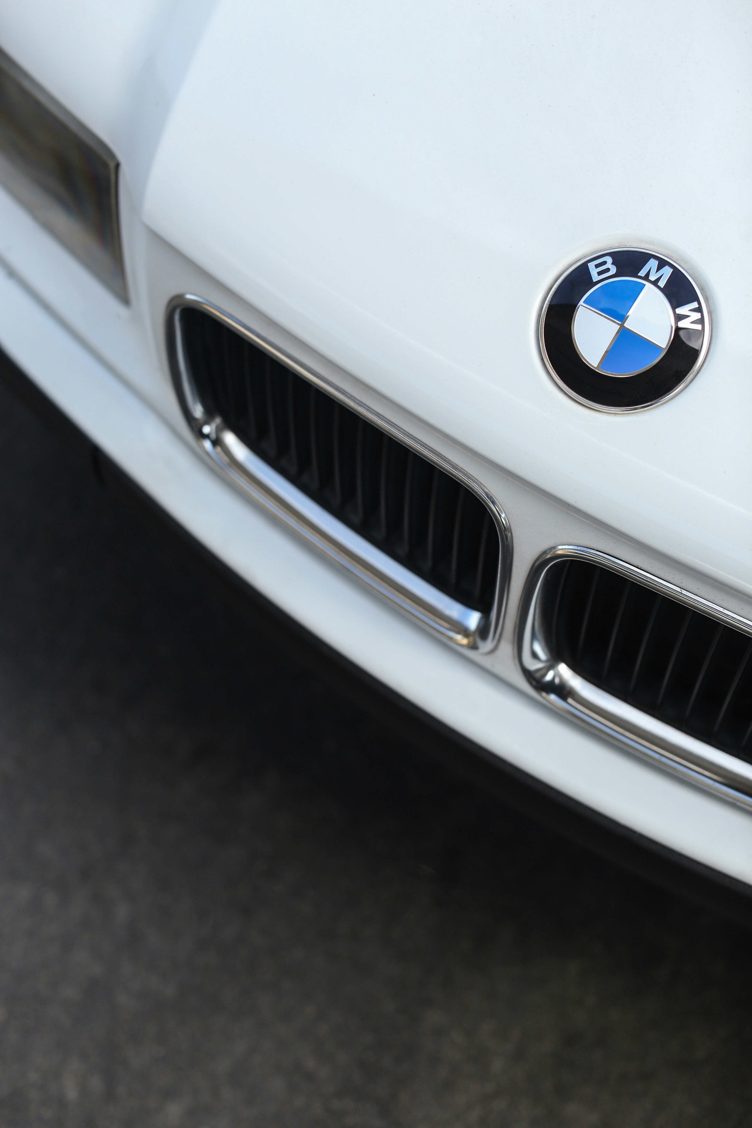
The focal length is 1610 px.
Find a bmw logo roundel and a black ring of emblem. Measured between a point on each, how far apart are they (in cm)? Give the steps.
Bmw logo roundel: at (624, 331), depth ~ 77.2 cm
Black ring of emblem: at (624, 385), depth ~ 77.2 cm
Offset across the image ~ 2.6 cm
Depth offset = 77.2 - 77.2 = 0.0 cm
Distance = sqrt(offset across the image**2 + depth offset**2) = sqrt(2.6**2 + 0.0**2) = 2.6 cm
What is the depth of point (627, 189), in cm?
78.6
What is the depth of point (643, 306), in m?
0.77
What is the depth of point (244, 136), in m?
0.83
